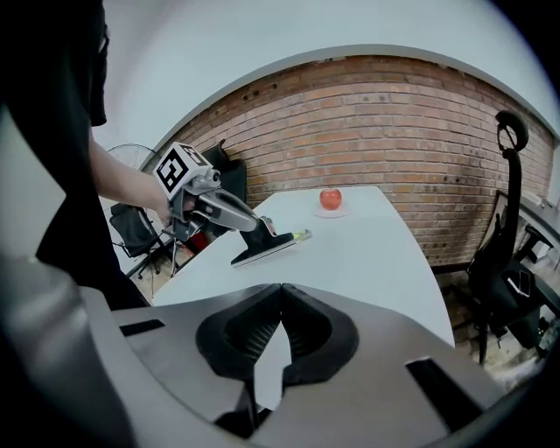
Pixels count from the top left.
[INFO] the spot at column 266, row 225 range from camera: 23.3 cm
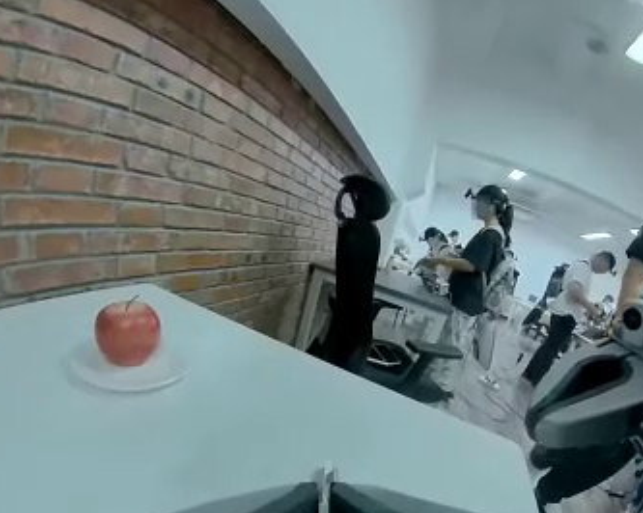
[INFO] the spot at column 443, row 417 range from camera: 36.7 cm
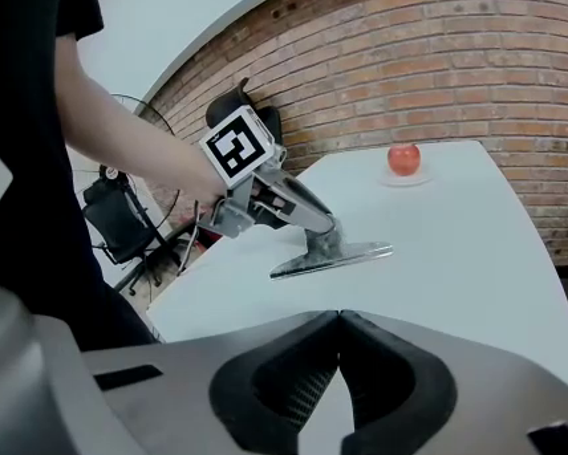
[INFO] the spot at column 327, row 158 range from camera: 77.9 cm
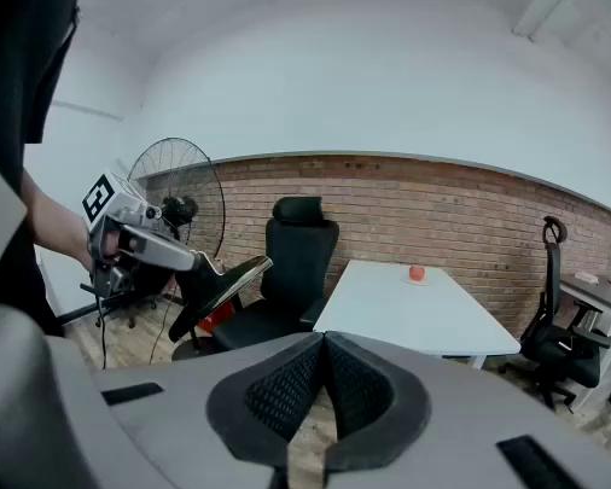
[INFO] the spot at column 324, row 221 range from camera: 113.4 cm
